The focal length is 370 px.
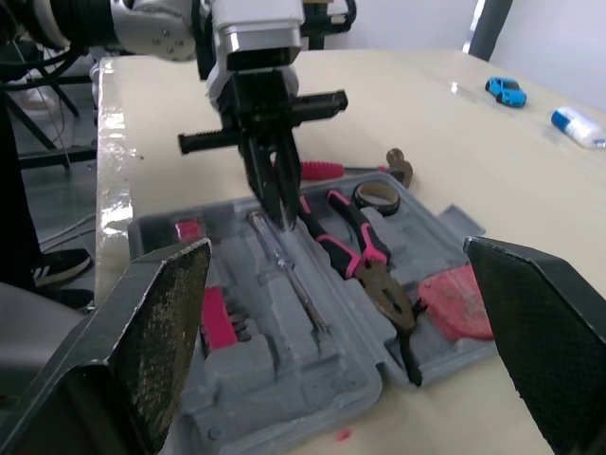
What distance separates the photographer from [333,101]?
0.811 ft

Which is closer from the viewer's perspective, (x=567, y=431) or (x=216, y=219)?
(x=567, y=431)

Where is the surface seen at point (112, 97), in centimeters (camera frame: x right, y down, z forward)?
(-27.1, -18.4, 52.4)

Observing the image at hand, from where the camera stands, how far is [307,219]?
30.9 cm

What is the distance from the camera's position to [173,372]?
0.243 ft

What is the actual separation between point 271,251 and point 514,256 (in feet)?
0.717

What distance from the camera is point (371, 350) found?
221 millimetres

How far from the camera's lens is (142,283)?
67mm

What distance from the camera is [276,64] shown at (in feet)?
0.743

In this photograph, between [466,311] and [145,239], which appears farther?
[145,239]

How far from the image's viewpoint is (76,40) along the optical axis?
289 millimetres

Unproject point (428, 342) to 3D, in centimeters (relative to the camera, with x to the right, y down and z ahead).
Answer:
(7.8, 7.3, 23.2)

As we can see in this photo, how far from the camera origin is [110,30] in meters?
0.282

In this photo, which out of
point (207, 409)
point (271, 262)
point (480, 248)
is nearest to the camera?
point (480, 248)

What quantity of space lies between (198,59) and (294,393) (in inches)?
9.28

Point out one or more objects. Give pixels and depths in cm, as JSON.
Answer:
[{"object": "brown tape roll", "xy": [378, 196], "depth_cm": 35.7}, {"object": "screwdriver", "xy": [289, 270], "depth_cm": 27.0}, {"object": "pink-handled hammer", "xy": [327, 170], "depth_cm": 38.4}]

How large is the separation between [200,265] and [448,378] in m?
0.190
